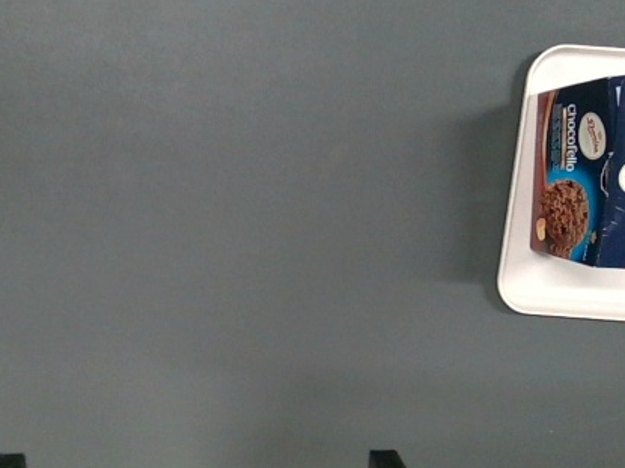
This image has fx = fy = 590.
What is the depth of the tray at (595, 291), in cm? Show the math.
True span ≈ 25.9 cm
Edge pixels: (604, 320), (622, 48)
Span in pixels = √((622 - 604)² + (320 - 48)²) = 273 px
Distance = focal length · true span / span in pixels = 590 · 25.9 / 273 = 56.0 cm
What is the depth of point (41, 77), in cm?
55.0
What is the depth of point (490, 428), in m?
0.616
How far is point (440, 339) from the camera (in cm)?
60.0
